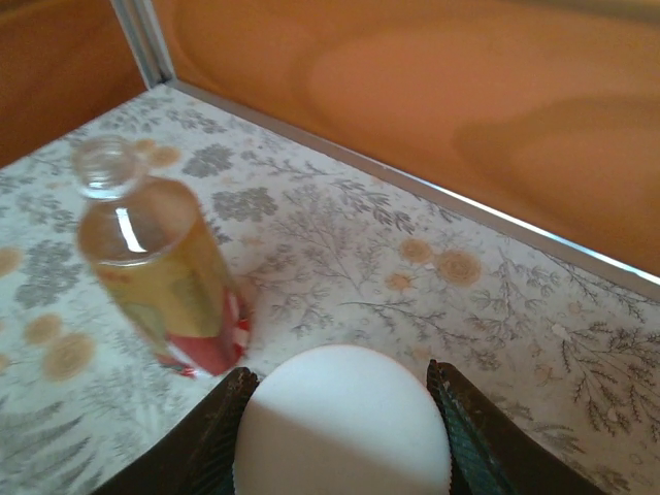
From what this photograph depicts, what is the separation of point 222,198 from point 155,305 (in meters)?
0.225

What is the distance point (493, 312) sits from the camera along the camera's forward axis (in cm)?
32.3

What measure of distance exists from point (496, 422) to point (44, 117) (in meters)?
0.681

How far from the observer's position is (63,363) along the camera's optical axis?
0.312 m

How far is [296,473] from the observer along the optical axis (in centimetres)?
7.5

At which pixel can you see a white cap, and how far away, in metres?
(341, 423), 0.078 metres

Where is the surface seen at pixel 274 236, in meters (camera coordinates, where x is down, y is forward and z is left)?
(-0.014, 0.388, 0.055)

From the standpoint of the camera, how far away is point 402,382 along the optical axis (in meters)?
0.082

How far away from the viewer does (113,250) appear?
19.5cm

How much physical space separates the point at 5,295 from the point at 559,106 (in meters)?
0.503

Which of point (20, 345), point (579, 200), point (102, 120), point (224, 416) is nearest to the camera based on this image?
point (224, 416)

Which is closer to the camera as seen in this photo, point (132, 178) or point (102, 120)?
point (132, 178)

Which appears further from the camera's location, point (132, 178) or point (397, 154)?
point (397, 154)

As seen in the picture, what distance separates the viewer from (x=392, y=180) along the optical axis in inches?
17.11

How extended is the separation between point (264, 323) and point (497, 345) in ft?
0.600

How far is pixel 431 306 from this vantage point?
1.081ft

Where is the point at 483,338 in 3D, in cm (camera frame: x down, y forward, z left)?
(6.7, 30.9, -11.7)

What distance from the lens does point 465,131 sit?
1.276ft
